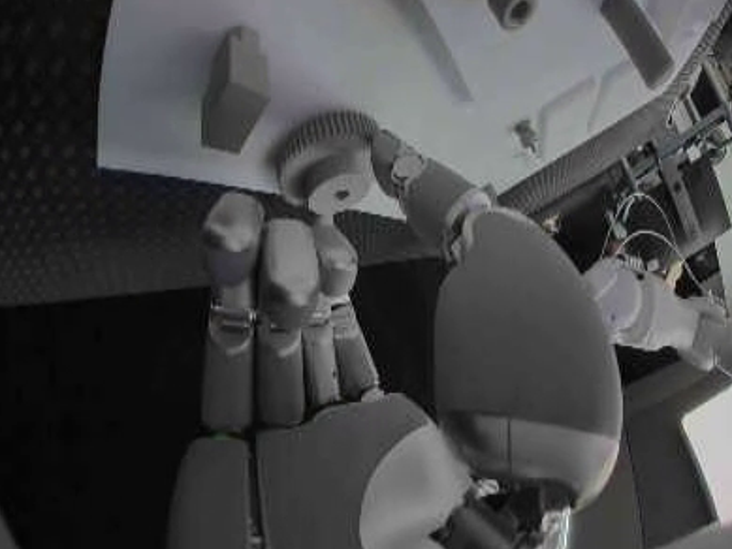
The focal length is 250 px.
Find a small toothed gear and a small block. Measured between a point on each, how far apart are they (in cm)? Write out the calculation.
Small toothed gear: at (324, 156), depth ≈ 11.1 cm
Small block: at (234, 85), depth ≈ 4.9 cm
Gap in the image plane ≈ 0.9 cm
Depth gap = 11.1 - 4.9 = 6.2 cm
Total distance = √(gap in the image plane² + depth gap²) = √(0.9² + 6.2²) = 6.3 cm
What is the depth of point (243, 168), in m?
0.112
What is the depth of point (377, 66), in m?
0.093
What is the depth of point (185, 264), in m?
0.167
